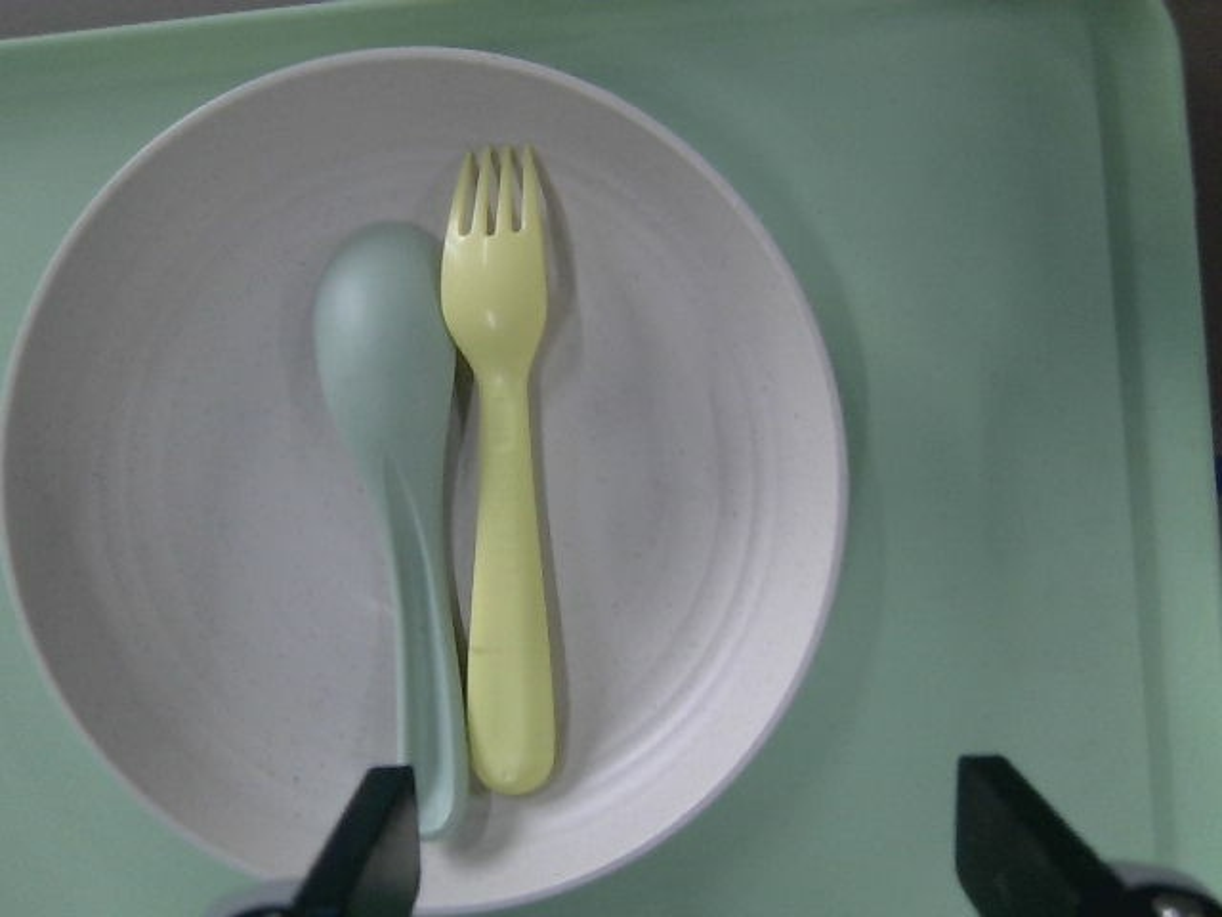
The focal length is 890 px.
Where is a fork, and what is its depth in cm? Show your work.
Location: (493, 258)
Opposite edges: (490, 149), (504, 793)
Apparent size = √((504 − 490)² + (793 − 149)²) = 644 px
Actual size ≈ 15.9 cm
Distance = focal length × actual size ÷ apparent size = 890 × 15.9 ÷ 644 = 22.0 cm
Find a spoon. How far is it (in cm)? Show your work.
Location: (384, 348)
Opposite edges: (367, 227), (452, 825)
Apparent size = √((452 − 367)² + (825 − 227)²) = 604 px
Actual size ≈ 14.8 cm
Distance = focal length × actual size ÷ apparent size = 890 × 14.8 ÷ 604 = 21.8 cm
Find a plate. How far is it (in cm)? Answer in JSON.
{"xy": [197, 562], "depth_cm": 22.9}
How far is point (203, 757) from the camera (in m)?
0.224
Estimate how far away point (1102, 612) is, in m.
0.225
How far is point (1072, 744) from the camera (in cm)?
22.6
